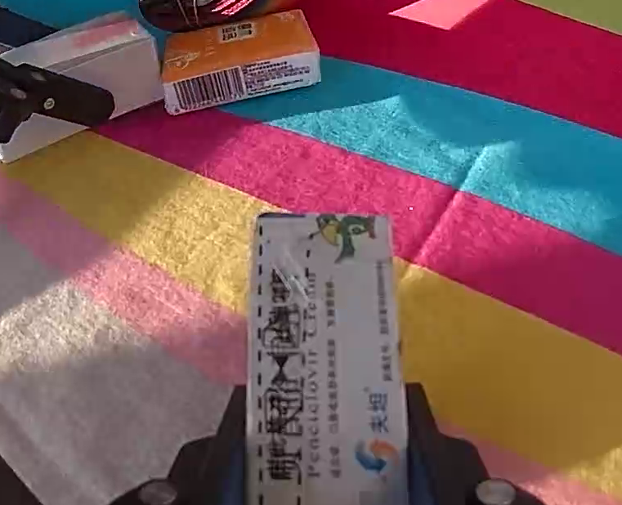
How much further away from here is the spot at pixel (117, 35) than the slim cream carton located at (322, 316)?
[A] 224mm
[B] 105mm
B

At what distance from the camera does the spot at pixel (299, 459) appear?
[A] 215mm
[B] 142mm
[C] 94mm
C

Let me know the depth of the spot at pixel (570, 499).
[A] 211mm
[B] 53mm
[C] 106mm
[D] 420mm
C

Relative to the camera, is the spot at pixel (284, 205) farther off than the spot at pixel (318, 348)?
[A] No
[B] Yes
B

Is the spot at pixel (444, 128) in excess of 500mm from the lens?
[A] Yes
[B] No
B

What is the distance between the slim cream carton located at (322, 316) and the spot at pixel (444, 128), measured point to point?
[A] 191mm
[B] 132mm
[C] 276mm
[D] 400mm
B

